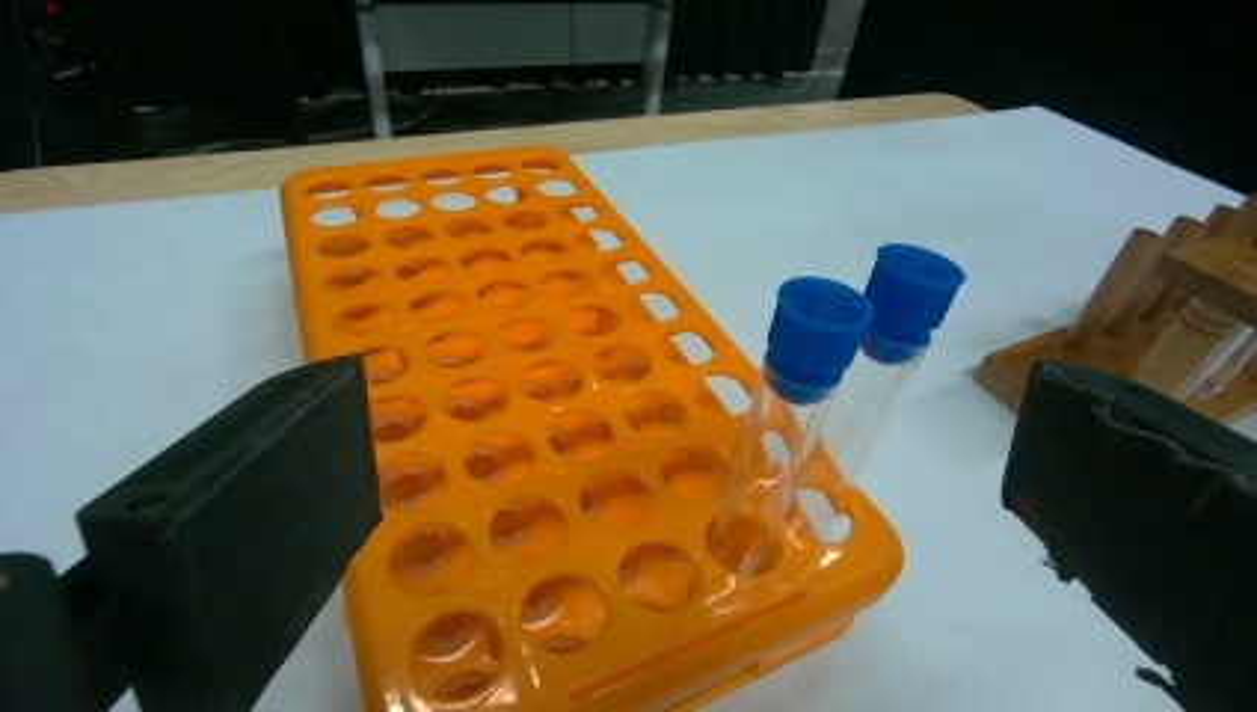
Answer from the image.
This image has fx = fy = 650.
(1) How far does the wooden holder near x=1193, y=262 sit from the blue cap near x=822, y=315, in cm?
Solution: That's roughly 17.7 centimeters.
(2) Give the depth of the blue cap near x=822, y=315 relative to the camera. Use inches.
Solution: Somewhere near 4.5 inches.
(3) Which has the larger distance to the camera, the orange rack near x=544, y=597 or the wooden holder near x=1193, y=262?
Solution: Probably the wooden holder.
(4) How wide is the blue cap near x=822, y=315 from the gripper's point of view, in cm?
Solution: Around 1.4 centimeters, I'd say.
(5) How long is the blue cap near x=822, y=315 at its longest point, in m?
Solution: Around 0.022 meters long.
